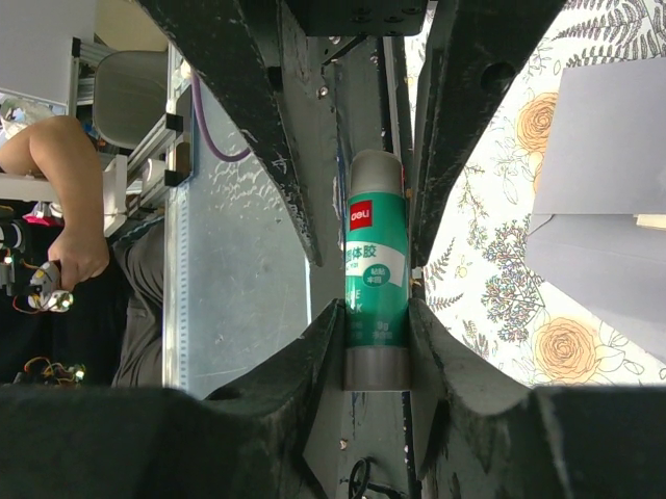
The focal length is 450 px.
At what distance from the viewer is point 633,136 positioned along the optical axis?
238mm

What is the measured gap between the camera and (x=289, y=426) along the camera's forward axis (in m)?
0.061

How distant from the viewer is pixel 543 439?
0.111ft

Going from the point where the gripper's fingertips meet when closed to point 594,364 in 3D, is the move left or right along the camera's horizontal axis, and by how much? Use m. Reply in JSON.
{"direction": "right", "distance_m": 0.137}

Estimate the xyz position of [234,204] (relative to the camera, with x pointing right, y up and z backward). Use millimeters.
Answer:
(-133, 62, -635)

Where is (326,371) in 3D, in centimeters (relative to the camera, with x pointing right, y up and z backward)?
(-0.1, -2.6, -9.4)

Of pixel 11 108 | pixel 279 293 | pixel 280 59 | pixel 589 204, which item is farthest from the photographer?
pixel 11 108

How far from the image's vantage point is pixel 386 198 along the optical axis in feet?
0.467

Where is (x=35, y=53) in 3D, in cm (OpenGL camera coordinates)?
(-125.0, 83.0, -203.9)

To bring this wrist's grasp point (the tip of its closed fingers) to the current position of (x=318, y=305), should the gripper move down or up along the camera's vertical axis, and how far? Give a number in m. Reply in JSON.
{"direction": "down", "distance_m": 0.037}

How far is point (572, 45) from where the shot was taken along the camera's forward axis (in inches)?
10.65

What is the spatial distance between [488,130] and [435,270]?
112 mm

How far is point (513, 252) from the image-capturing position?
0.963ft

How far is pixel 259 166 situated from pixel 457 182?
0.317 metres

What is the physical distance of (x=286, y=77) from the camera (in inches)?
4.34

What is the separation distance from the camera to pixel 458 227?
33.3 centimetres

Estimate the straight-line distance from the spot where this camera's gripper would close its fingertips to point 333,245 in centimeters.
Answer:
29.9

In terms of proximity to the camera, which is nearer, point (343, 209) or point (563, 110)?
point (563, 110)

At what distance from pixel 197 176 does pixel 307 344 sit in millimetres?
701

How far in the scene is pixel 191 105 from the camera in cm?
78.6

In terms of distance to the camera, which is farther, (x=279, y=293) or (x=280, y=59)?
(x=279, y=293)

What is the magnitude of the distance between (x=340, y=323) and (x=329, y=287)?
327mm

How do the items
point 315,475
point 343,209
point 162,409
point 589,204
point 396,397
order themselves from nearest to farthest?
point 162,409, point 315,475, point 589,204, point 396,397, point 343,209

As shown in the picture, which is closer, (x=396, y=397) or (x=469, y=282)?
(x=469, y=282)

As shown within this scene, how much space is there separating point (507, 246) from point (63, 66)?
2357mm

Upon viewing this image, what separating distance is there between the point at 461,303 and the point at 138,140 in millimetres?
1524

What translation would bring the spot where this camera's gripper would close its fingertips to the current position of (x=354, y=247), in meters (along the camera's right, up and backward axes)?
(-0.008, 0.020, 0.009)
